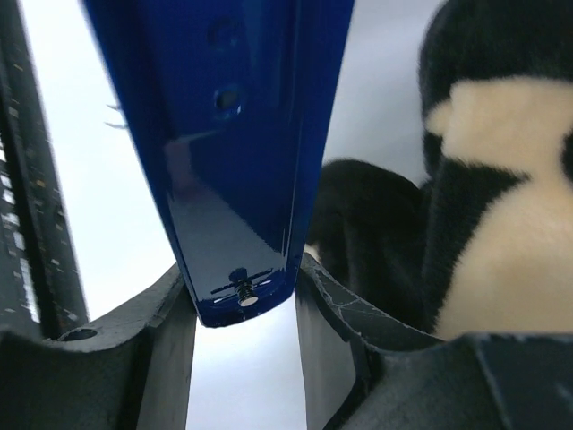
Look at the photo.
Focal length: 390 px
> What's the z-distance of the surface at 235,339 from the camera (inches)? Roughly is fine. Number only.
3
> Verify: the surface at 243,100 has smaller depth from the camera than the surface at 43,164. Return a boolean.
true
> Depth-wise, the surface at 424,23 or the surface at 560,116: which comes first?
surface at 560,116
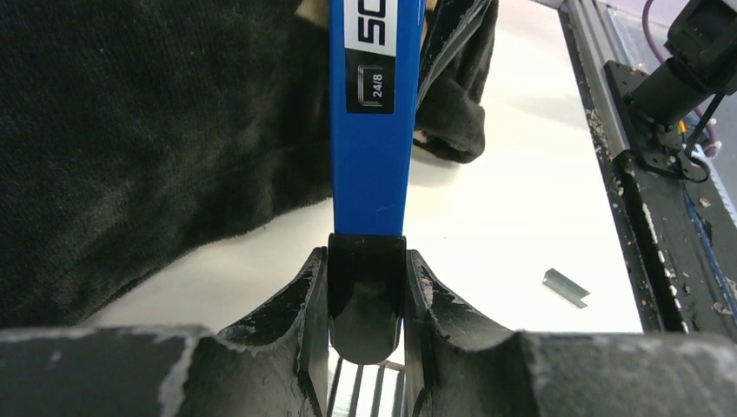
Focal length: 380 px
> What's the z-distance of the surface at 319,138 from the camera (inches)? Roughly is fine. Number only.
9
> Verify: the surface at 20,69 has smaller depth from the camera than the surface at 212,24. Return a boolean.
true
> Depth-wise, the surface at 107,117 or the surface at 515,258: which comes first?
surface at 107,117
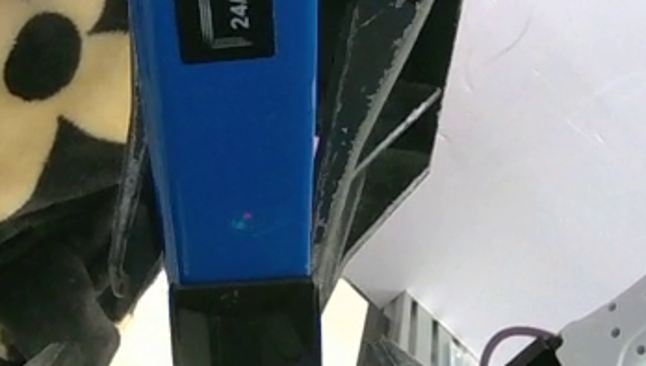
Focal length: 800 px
> What's the z-distance of the surface at 123,353 from the camera (inches)? Roughly is fine. Number only.
17
> Verify: the surface at 221,363 has smaller depth from the camera than the surface at 12,257. Return a boolean.
true
> Depth-wise, the surface at 529,138 or the surface at 299,203: which comes first?
surface at 299,203
